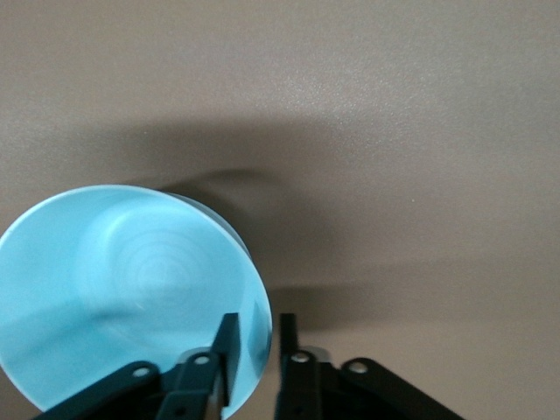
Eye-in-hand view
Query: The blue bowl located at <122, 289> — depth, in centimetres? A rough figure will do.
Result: 18
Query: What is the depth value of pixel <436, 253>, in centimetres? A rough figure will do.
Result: 18
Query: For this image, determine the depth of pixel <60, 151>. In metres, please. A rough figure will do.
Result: 0.17
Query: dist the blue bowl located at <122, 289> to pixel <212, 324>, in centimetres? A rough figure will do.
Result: 5
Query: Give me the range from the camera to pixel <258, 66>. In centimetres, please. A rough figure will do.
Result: 16
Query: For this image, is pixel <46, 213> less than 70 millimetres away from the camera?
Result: No.
